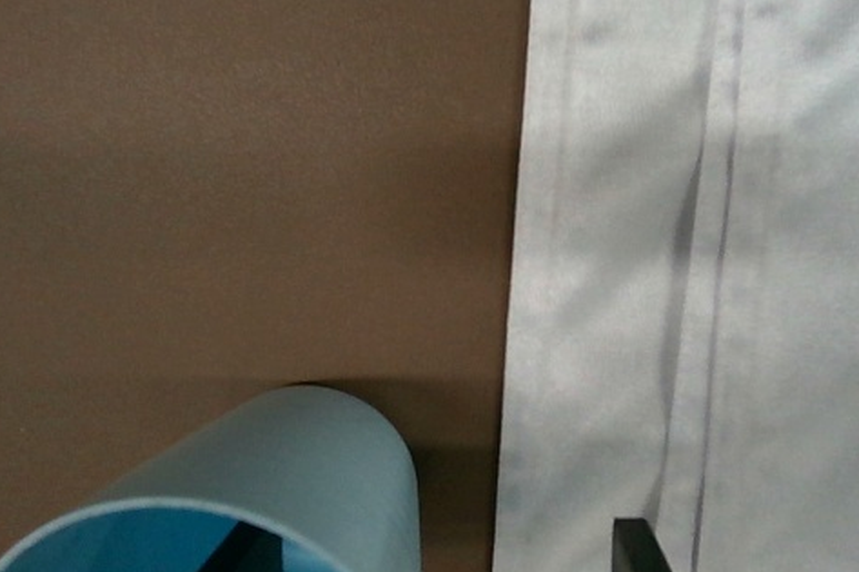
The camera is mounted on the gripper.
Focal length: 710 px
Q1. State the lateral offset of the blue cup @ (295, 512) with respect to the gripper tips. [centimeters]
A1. Left: 2.1 cm

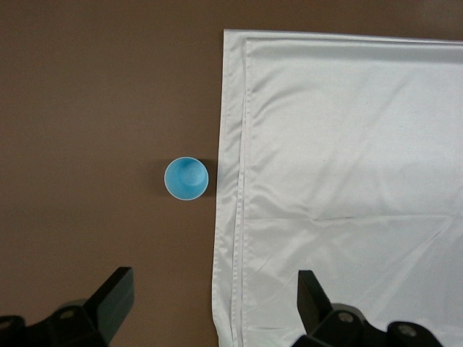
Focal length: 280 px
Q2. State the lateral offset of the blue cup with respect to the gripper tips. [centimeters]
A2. Left: 8.5 cm

